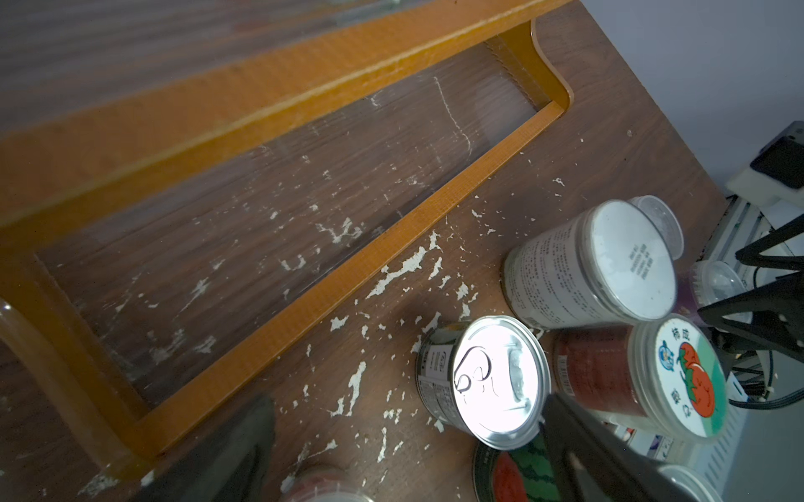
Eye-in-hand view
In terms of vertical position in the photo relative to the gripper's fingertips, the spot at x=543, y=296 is further up.
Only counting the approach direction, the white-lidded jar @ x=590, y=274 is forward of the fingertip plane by 4.0 inches.
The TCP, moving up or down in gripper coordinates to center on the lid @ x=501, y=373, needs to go 2.5 inches down.
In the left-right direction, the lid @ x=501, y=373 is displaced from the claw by 2.4 inches to the right.
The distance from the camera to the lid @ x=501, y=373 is 7.2 inches.
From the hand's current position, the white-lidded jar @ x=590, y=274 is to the right.
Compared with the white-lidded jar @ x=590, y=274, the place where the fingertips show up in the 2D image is lower.
